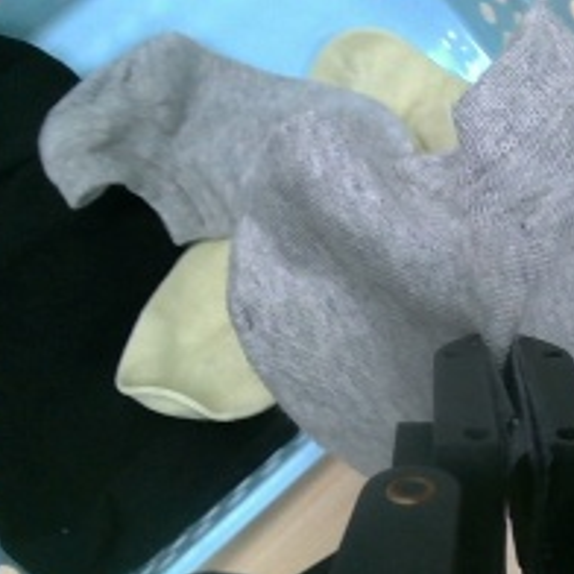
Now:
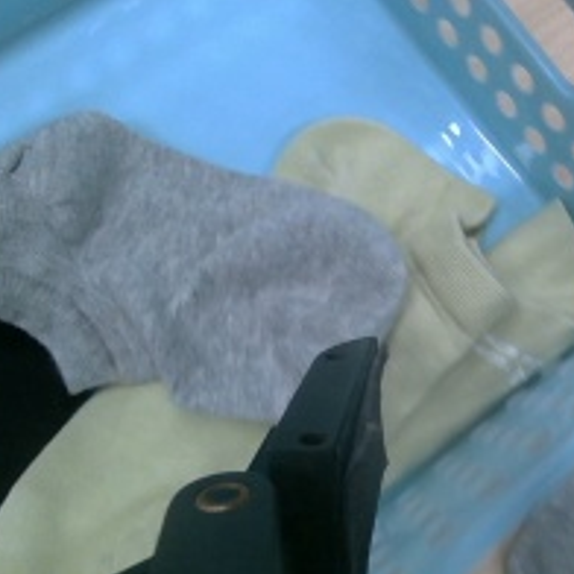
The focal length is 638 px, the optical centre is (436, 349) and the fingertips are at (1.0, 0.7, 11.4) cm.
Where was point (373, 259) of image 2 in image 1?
[389, 139]
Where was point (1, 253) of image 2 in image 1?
[126, 141]
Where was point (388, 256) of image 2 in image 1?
[399, 136]
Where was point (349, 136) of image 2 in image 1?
[367, 43]
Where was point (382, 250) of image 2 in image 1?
[395, 132]
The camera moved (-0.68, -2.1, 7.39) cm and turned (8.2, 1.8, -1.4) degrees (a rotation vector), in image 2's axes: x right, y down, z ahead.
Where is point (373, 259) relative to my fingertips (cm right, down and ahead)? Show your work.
In image 1: (389, 139)
Lens distortion: small, but the parallax is too slight for a reliable depth
Depth ≈ 18.7 cm
Right of the camera = (x - centre x) * depth / focal length = (373 - 436) * 18.7 / 638 = -1.8 cm
Down from the camera = (y - centre y) * depth / focal length = (259 - 349) * 18.7 / 638 = -2.6 cm
Offset = (right, down, depth) - fingertips = (-1.8, -2.6, 18.7) - (1.0, 0.7, 11.4) = (-2.8, -3.3, 7.3) cm
Between the fingers? no
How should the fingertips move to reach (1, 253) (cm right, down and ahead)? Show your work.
In image 1: (126, 141)
Lens distortion: small
With the camera's turn undone = (126, 141) rotated by (-8.2, -1.8, 1.4) degrees = (117, 228)
Disparity in x = 117 - 1 = 116 px
Pixels from centre = 117 - 436 = -319 px
Depth = (focal length * move right - pixels from centre * move ahead) / disparity = (638 * (-0.68) - (-319) * 7.39) / 116 = (-433.84 - (-2357.41)) / 116 = 1923.57 / 116 = 16.6 cm
Right of the camera ≈ -11.5 cm
Down from the camera ≈ -2.5 cm
Offset = (right, down, depth) - fingertips = (-11.5, -2.5, 16.6) - (1.0, 0.7, 11.4) = (-12.5, -3.2, 5.2) cm
Between the fingers? no
